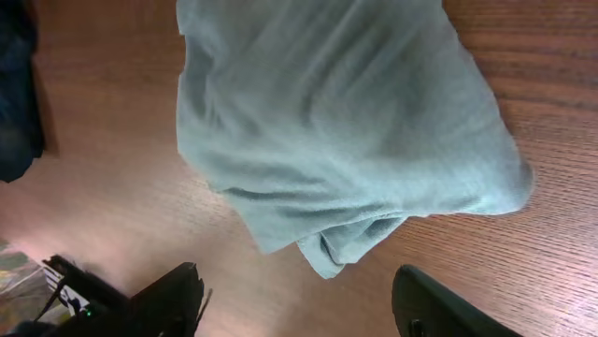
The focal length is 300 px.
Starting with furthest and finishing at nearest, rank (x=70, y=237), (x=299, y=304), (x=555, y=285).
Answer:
(x=70, y=237) > (x=299, y=304) > (x=555, y=285)

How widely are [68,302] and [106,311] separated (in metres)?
0.11

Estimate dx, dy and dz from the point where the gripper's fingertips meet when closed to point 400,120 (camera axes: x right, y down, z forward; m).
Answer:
(0.053, -0.059, 0.059)

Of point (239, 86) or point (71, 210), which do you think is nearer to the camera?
point (239, 86)

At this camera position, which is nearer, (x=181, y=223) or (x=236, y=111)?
(x=236, y=111)

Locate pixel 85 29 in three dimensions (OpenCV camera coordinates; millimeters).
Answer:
(-214, -140, 305)

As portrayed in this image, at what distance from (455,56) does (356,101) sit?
5.1cm

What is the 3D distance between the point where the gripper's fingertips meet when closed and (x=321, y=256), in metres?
0.12

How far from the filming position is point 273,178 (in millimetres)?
198

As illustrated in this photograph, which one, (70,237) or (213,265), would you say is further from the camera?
(70,237)

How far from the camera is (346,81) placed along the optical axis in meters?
0.17

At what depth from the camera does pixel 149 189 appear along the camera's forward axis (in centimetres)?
32.4

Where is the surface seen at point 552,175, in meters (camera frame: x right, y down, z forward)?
(0.121, 0.004, 0.142)

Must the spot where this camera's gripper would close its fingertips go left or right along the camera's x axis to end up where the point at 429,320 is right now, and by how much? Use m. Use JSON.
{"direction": "right", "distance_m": 0.032}

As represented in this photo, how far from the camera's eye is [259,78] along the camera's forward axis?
191mm

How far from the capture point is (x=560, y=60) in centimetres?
13.0

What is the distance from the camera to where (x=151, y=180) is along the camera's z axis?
31.7cm

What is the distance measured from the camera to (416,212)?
169 millimetres

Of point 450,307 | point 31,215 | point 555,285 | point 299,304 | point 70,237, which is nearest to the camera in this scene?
point 450,307

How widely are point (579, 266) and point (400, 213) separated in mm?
86

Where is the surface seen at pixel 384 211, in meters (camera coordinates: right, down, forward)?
(0.051, 0.025, 0.176)

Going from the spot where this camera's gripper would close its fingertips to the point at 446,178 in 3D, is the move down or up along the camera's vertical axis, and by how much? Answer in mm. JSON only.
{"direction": "up", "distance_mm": 29}

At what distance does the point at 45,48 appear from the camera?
358mm

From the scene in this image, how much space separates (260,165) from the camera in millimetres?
201

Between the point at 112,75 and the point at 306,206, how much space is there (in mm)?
249

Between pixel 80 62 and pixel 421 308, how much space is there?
395 mm

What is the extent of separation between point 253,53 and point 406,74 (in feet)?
0.32
